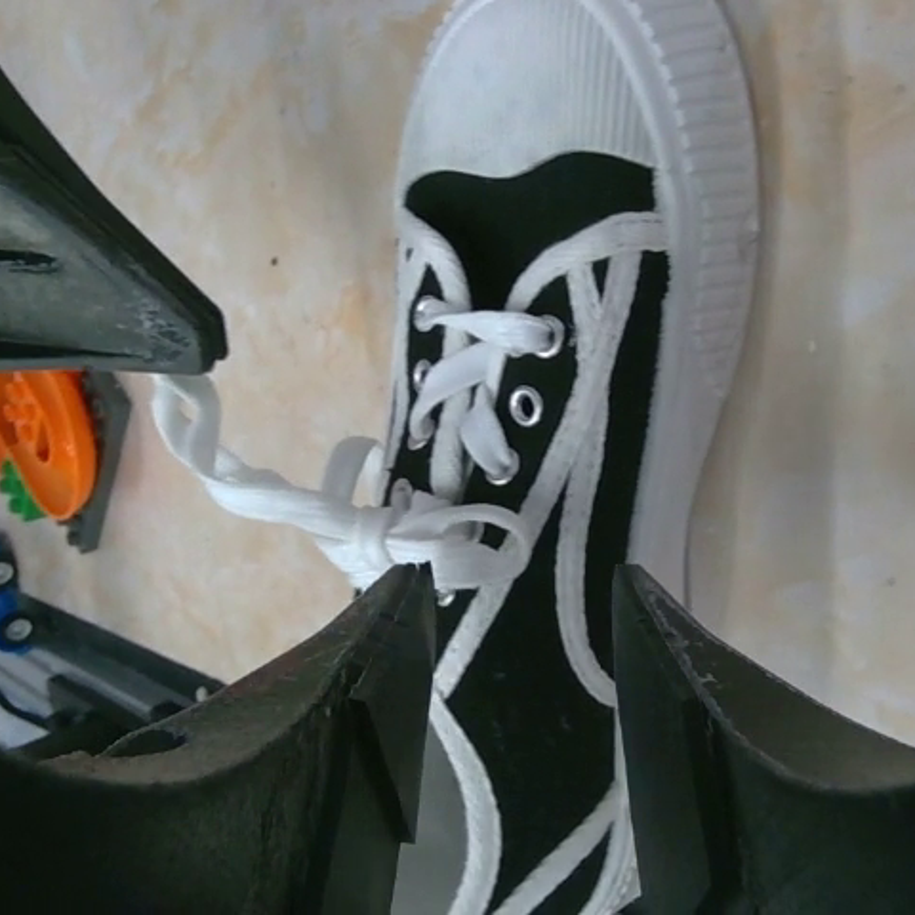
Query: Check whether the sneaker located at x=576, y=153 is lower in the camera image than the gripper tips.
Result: no
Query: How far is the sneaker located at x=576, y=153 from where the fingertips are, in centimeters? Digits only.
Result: 8.4
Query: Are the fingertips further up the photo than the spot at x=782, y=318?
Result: no
